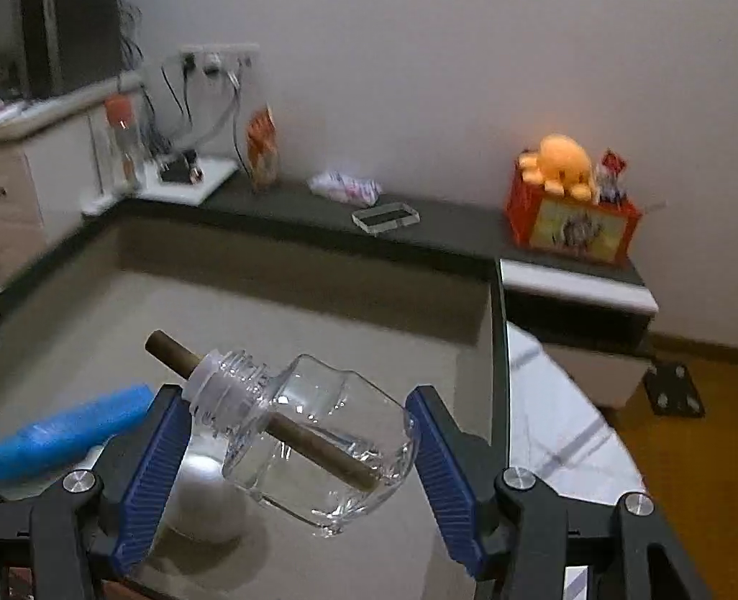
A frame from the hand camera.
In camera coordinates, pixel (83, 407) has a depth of 19.1 centimeters.
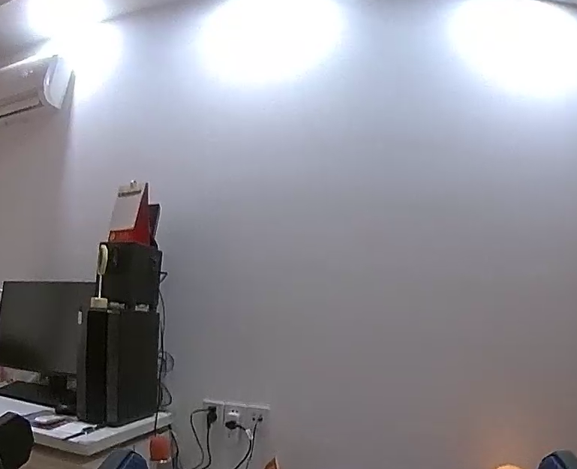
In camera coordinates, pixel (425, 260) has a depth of 152.1 centimeters.
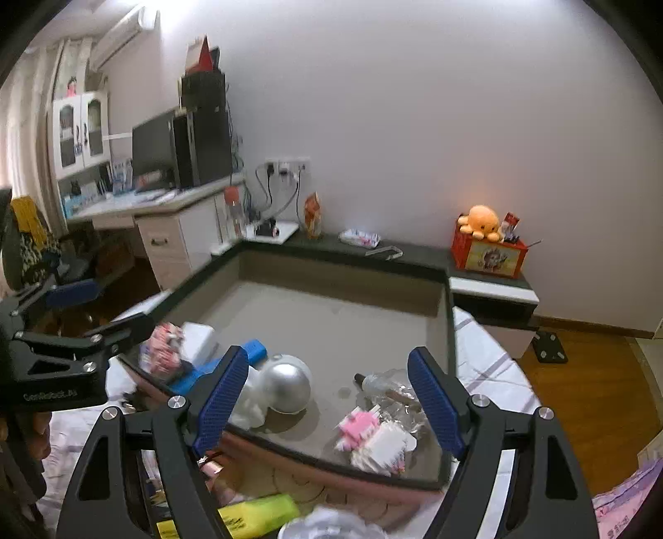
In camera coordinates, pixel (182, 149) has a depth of 89.5 centimeters.
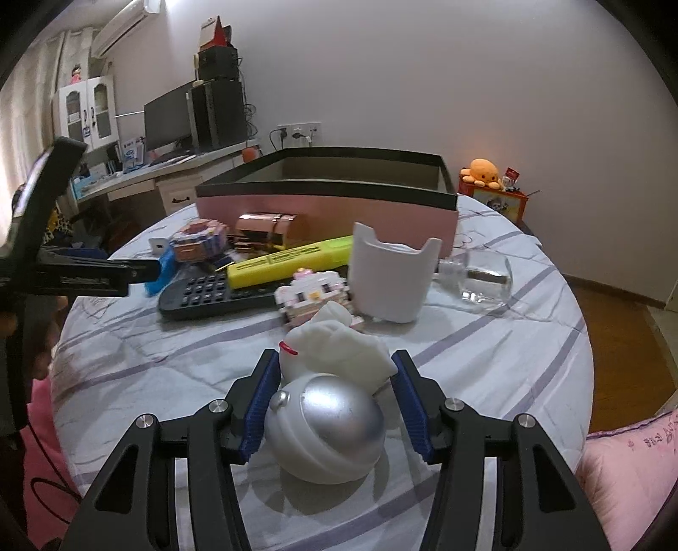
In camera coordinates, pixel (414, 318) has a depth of 15.7 centimeters.
